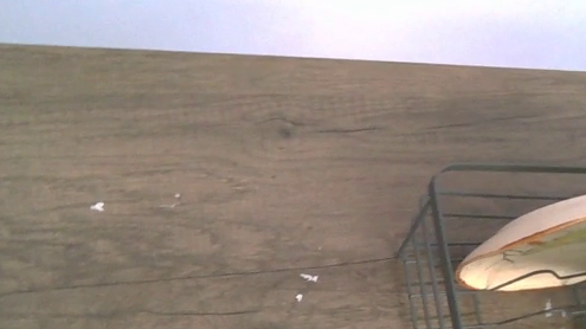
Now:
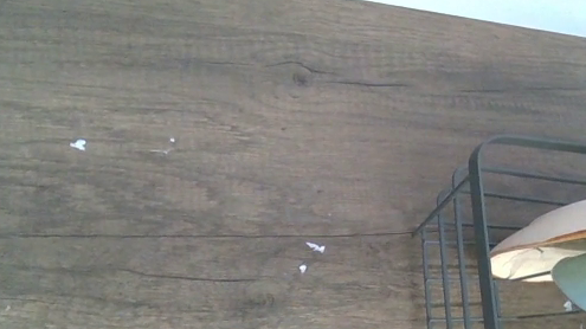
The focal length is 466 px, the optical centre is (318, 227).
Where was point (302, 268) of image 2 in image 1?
[298, 297]
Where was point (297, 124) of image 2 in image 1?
[285, 172]
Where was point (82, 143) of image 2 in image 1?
[101, 205]
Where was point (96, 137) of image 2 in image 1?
[112, 199]
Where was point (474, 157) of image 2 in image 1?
[432, 183]
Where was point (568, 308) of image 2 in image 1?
[548, 313]
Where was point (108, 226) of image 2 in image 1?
[127, 274]
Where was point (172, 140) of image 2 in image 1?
[177, 195]
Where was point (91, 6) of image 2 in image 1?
[102, 89]
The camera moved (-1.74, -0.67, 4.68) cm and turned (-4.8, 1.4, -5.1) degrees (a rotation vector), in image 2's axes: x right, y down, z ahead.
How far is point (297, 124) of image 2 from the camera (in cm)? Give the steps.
Same point in image 1: (285, 172)
Lens distortion: small
Without the rotation = (285, 172) rotated by (4.8, -1.4, 5.1) degrees = (280, 129)
Parallax in x = 280 - 297 = -17 px
Pixels from centre = 280 - 318 = -38 px
Depth = (focal length · move right - pixels from centre · move ahead) / parallax = (466 · (-1.74) - (-38) · 4.68) / (-17) = (-810.84 - (-177.84)) / (-17) = -633 / (-17) = 37.2 cm
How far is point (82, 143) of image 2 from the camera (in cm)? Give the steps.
Same point in image 1: (101, 205)
Lens distortion: small
Without the rotation = (101, 205) rotated by (4.8, -1.4, 5.1) degrees = (90, 145)
Parallax in x = 90 - 82 = 8 px, too small to triangulate
Depth by eye ≈ 32.6 cm
